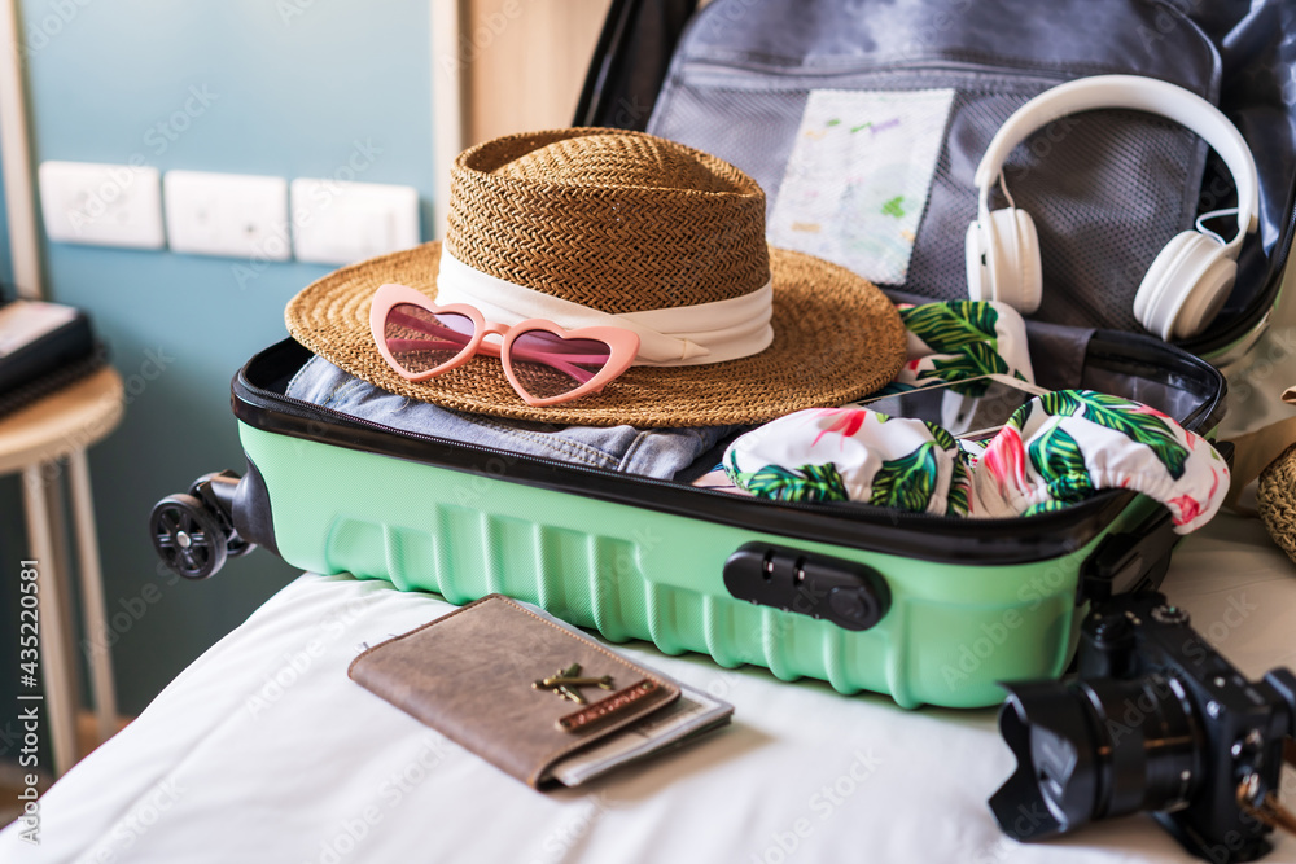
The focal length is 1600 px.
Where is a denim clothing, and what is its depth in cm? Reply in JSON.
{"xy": [509, 434], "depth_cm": 83.4}
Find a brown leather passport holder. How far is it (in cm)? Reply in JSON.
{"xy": [500, 691], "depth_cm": 76.4}
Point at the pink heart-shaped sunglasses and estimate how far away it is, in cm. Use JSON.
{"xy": [517, 346], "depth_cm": 85.6}
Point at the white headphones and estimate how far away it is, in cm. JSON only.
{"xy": [1174, 267], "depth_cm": 96.2}
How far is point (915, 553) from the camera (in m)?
0.73
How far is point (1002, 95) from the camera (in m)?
1.07
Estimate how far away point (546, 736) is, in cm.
73.5
